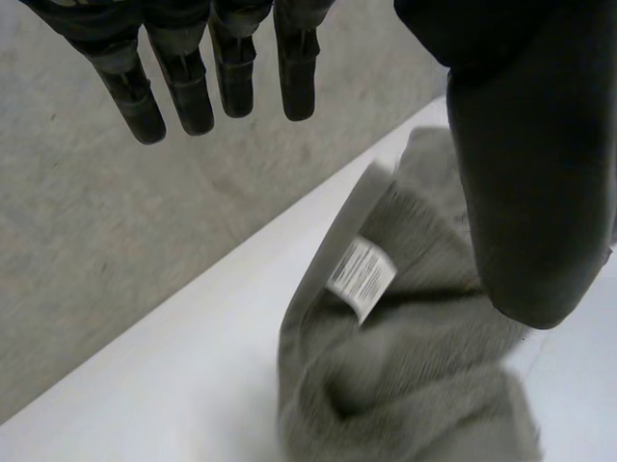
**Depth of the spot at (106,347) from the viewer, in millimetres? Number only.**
572

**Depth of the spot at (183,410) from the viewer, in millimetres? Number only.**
389

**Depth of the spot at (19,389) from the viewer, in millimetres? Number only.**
523

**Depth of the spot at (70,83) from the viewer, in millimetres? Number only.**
538

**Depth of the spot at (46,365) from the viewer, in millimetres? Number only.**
539

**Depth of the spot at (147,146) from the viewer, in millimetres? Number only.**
599

